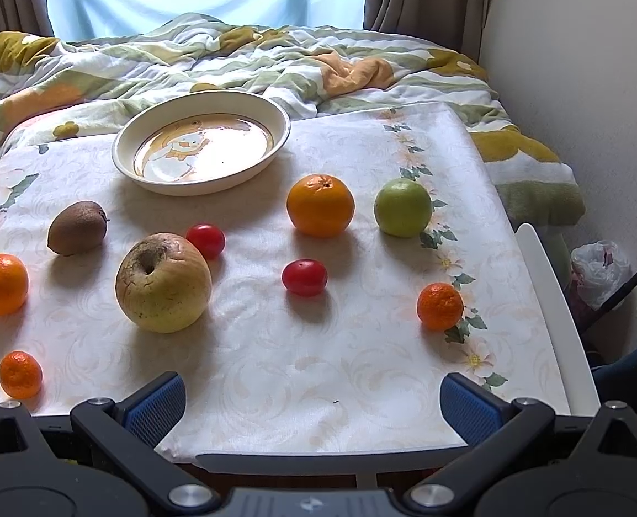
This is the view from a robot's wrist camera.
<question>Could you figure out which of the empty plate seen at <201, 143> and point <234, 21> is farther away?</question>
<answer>point <234, 21></answer>
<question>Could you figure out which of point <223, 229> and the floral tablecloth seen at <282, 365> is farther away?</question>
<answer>point <223, 229></answer>
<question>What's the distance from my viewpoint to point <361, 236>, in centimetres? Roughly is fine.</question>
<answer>37</answer>
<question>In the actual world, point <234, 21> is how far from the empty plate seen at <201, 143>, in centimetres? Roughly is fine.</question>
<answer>128</answer>
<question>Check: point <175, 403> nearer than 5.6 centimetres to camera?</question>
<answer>no</answer>
